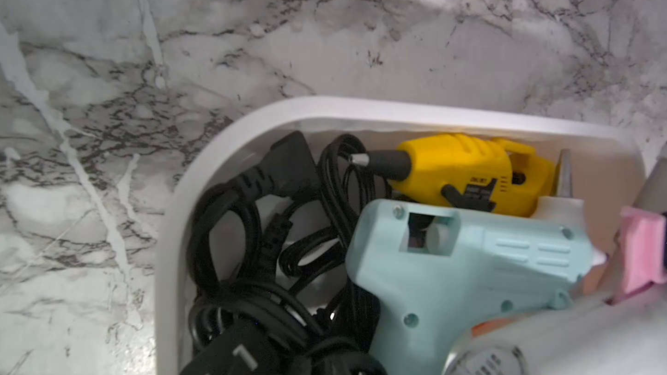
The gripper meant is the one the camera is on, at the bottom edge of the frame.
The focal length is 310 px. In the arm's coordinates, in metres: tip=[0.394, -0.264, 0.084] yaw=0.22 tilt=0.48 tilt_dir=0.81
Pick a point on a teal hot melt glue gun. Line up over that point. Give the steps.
Teal hot melt glue gun: at (492, 265)
Spot straight below the gripper: (255, 271)
Gap right in the image ≈ 0.067 m
Gap up in the image ≈ 0.023 m
Image right, in the arm's axes = (cos(yaw), sin(yaw)) = (cos(0.22), sin(0.22)) = (0.976, 0.218)
Image up, in the arm's axes = (-sin(yaw), cos(yaw)) = (-0.218, 0.976)
Move = gap right · image right + gap up · image up = 0.067 · (0.976, 0.218) + 0.023 · (-0.218, 0.976) = (0.060, 0.037) m
Target = tip + move = (0.394, -0.264) + (0.060, 0.037) = (0.454, -0.227) m
Length of the move = √(0.060² + 0.037²) = 0.070 m
Lined up already (within 0.02 m)? 0.070 ≥ 0.02, so no
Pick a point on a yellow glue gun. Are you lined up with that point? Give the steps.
Yellow glue gun: at (464, 171)
Spot straight below the gripper: (255, 271)
Gap right in the image ≈ 0.080 m
Gap up in the image ≈ 0.050 m
Image right, in the arm's axes = (cos(yaw), sin(yaw)) = (cos(0.22), sin(0.22)) = (0.976, 0.218)
Image up, in the arm's axes = (-sin(yaw), cos(yaw)) = (-0.218, 0.976)
Move = gap right · image right + gap up · image up = 0.080 · (0.976, 0.218) + 0.050 · (-0.218, 0.976) = (0.067, 0.066) m
Target = tip + move = (0.394, -0.264) + (0.067, 0.066) = (0.461, -0.198) m
Length of the move = √(0.067² + 0.066²) = 0.094 m
Lined up (within 0.02 m)? 0.094 ≥ 0.02, so no
